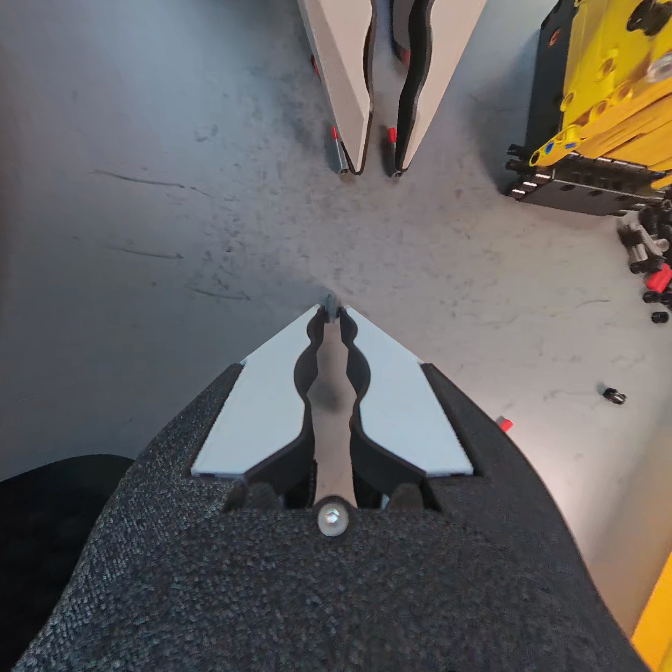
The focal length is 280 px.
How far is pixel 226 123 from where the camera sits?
150 mm

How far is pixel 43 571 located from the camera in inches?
4.81

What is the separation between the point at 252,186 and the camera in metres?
0.152

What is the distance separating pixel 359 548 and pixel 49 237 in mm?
195

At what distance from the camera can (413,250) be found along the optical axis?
0.528 ft

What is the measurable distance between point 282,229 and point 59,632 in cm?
15.2

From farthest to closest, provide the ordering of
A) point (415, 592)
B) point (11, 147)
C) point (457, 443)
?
point (11, 147), point (457, 443), point (415, 592)

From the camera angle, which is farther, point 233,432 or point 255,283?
point 255,283

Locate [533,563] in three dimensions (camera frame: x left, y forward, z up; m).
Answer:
(-0.034, 0.049, -0.040)

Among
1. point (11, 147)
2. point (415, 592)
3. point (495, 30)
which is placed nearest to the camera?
point (415, 592)

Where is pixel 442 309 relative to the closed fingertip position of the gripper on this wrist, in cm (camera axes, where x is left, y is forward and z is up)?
(-6.2, 1.0, 0.1)

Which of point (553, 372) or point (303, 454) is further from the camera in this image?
point (553, 372)

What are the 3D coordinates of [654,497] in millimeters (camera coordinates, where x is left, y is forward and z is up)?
(-198, 176, -100)

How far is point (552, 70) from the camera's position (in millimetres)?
151

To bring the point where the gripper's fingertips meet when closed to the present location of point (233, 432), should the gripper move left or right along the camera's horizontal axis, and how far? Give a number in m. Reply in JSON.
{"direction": "left", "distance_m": 0.026}

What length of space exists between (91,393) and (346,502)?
6.06 inches

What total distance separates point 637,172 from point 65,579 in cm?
33.0

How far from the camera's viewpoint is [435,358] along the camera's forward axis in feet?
0.533

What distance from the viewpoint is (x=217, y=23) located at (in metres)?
0.149

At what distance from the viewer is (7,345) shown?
0.140 metres

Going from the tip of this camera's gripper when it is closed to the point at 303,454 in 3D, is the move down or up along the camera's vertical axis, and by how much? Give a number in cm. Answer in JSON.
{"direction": "down", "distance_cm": 4.4}

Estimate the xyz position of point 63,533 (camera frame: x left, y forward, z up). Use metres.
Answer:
(0.119, 0.123, -0.087)

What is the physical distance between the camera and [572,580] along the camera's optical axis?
0.156 ft

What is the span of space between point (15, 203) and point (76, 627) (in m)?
0.190

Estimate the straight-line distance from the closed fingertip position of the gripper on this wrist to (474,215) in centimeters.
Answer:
9.9

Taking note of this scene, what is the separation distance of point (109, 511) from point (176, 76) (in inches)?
7.77

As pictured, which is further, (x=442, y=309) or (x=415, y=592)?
(x=442, y=309)
